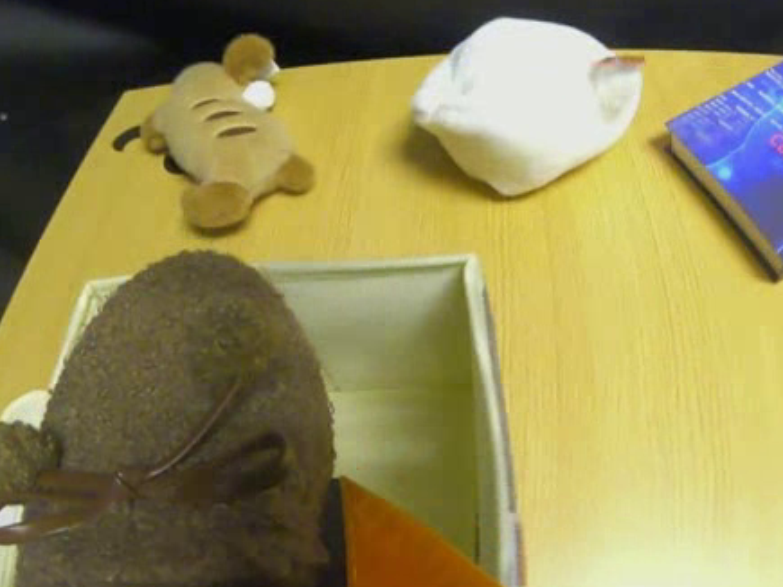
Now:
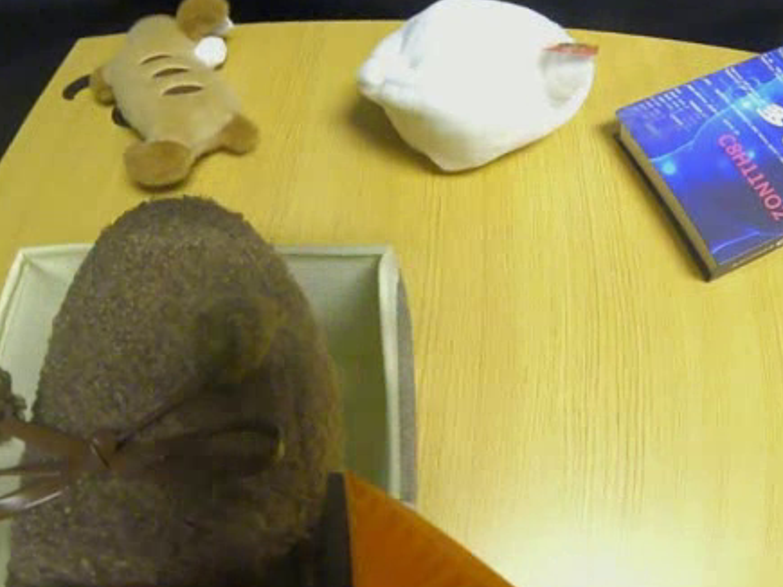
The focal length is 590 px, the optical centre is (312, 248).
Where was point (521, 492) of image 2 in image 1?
[611, 503]
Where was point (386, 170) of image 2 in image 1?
[445, 199]
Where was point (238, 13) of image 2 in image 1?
[283, 57]
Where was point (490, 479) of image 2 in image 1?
[580, 492]
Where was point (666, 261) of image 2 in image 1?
[732, 266]
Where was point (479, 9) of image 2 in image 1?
[523, 31]
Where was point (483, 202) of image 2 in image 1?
[546, 223]
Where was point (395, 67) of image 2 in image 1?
[447, 93]
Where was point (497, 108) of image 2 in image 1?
[551, 128]
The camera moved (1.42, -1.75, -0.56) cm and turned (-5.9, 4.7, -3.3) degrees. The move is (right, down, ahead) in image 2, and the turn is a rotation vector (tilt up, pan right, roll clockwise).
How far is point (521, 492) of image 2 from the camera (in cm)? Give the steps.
Match in image 1: (611, 503)
Lens distortion: too large to triangulate
Depth ≈ 33.0 cm
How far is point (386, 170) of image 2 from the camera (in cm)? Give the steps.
Match in image 1: (445, 199)
Lens distortion: too large to triangulate
Depth ≈ 49.0 cm
